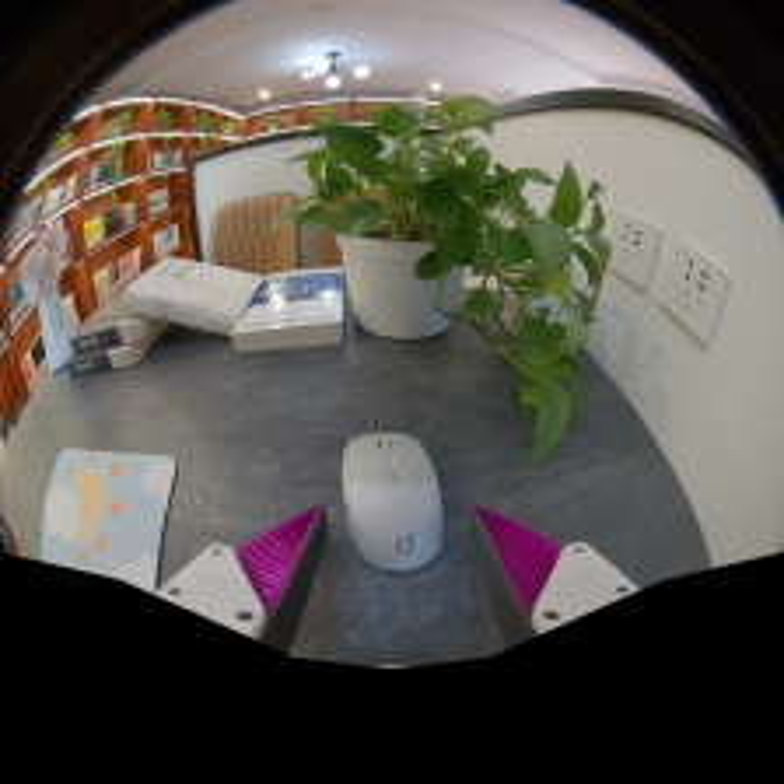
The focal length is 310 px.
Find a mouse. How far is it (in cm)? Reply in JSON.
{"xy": [390, 484], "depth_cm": 17.9}
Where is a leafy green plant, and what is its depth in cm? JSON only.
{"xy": [561, 274], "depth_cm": 17.8}
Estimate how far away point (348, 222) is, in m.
0.217
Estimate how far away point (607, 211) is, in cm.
28.3
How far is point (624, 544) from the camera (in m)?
0.168
